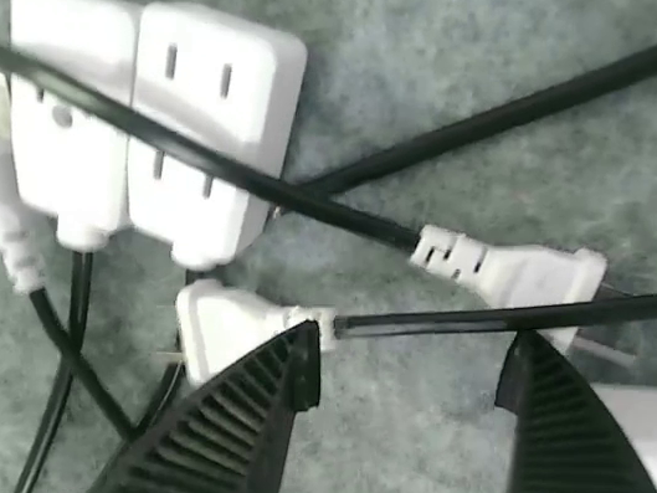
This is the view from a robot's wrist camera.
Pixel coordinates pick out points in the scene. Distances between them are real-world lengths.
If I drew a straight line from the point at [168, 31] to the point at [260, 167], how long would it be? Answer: approximately 1.4in
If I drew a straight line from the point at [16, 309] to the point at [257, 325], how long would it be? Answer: approximately 3.8in
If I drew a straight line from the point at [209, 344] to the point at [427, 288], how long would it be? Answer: approximately 2.5in
